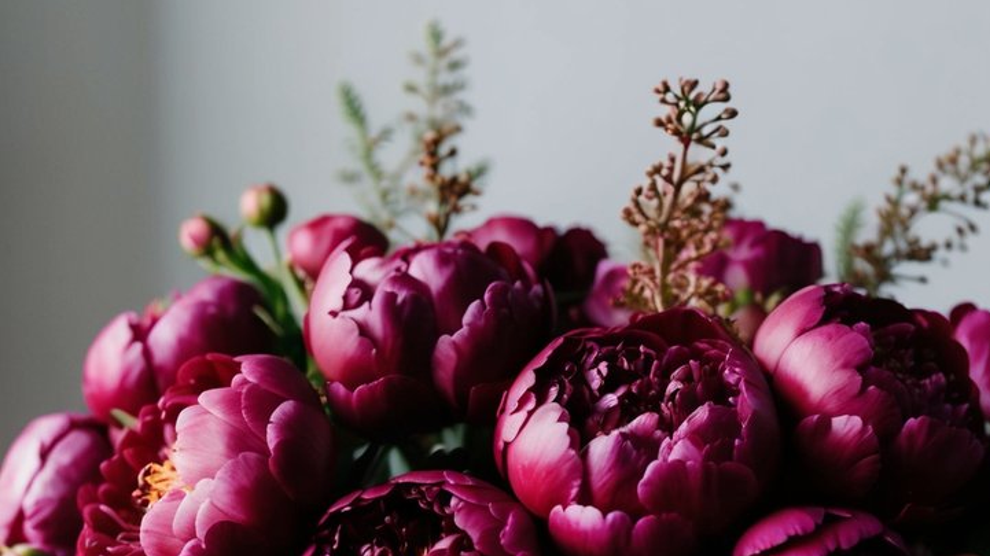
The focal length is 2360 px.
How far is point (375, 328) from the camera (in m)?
0.80
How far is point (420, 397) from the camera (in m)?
0.81
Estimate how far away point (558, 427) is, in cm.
76.2
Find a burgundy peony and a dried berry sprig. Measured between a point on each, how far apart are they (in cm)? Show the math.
Burgundy peony: pixel (202, 505), depth ≈ 77.5 cm
Dried berry sprig: pixel (681, 199), depth ≈ 89.0 cm
Difference in the image plane ≈ 20.1 cm
Depth difference = 89.0 - 77.5 = 11.5 cm
Straight-line distance = sqrt(difference in the image plane^2 + depth difference^2) = sqrt(20.1^2 + 11.5^2) = 23.2 cm
